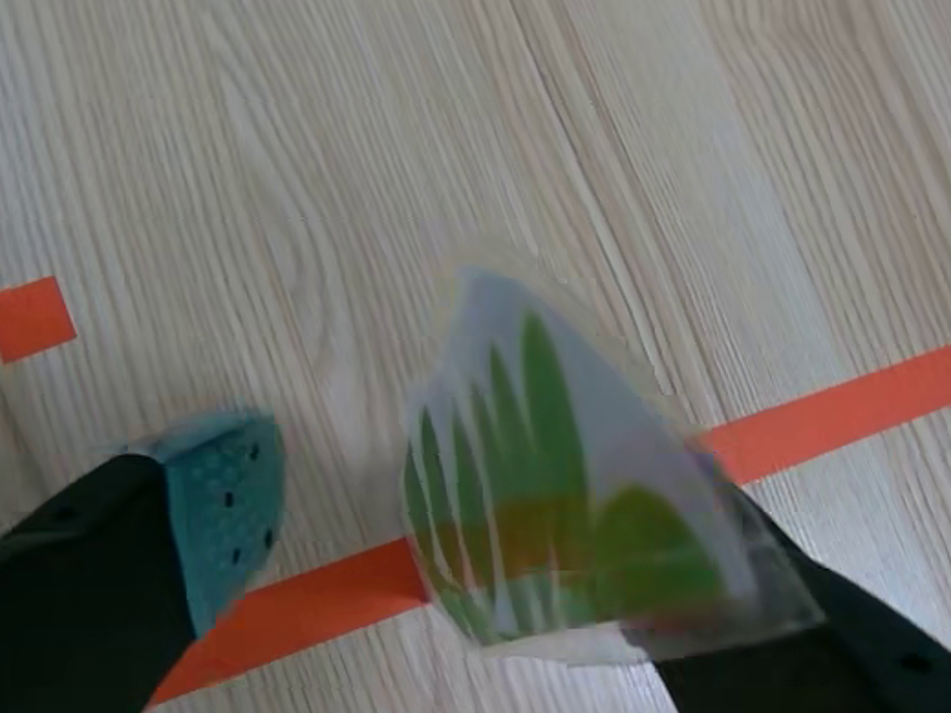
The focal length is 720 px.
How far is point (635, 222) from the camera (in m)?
0.251
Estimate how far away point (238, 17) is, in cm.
23.4
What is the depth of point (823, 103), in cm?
27.7
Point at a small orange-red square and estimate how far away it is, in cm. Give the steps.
Position in the image: (30, 322)
Edges: (18, 288), (41, 352)
Apparent size = sqrt((41 - 18)**2 + (352 - 288)**2) = 68 px
Actual size ~ 2.0 cm
Depth = focal length * actual size / apparent size = 720 * 2.0 / 68 = 21.2 cm
